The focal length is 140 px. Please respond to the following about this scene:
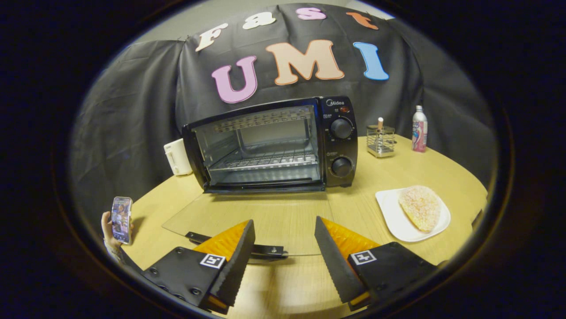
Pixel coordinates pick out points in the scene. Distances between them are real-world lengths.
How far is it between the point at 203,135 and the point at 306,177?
0.843ft

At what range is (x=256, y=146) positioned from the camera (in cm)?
49.3

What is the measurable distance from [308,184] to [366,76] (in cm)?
72.6

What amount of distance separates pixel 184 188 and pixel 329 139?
484mm

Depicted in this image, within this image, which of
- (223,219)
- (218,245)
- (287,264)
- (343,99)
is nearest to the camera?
(218,245)

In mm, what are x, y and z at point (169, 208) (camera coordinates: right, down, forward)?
(-333, 140, 295)

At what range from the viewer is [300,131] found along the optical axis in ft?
1.584

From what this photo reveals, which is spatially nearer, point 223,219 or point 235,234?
point 235,234

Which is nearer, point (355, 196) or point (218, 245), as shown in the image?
point (218, 245)

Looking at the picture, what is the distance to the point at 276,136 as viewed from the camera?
497 millimetres

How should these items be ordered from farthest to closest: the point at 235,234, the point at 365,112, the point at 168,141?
the point at 168,141
the point at 365,112
the point at 235,234

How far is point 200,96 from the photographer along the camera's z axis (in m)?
0.709

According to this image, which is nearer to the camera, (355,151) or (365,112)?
(355,151)

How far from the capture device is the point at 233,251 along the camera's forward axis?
81 millimetres

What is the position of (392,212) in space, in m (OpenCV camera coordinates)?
(0.177, 0.089, 0.182)

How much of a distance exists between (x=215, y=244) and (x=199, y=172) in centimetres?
25.0

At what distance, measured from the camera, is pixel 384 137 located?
0.380 meters

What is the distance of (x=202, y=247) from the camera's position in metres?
0.078

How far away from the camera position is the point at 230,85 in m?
0.667

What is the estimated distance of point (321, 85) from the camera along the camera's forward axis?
60.2 cm

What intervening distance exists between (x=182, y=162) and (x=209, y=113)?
448 millimetres

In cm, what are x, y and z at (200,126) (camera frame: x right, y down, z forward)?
(-17.6, -9.2, 24.9)

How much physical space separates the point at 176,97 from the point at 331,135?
111.7cm
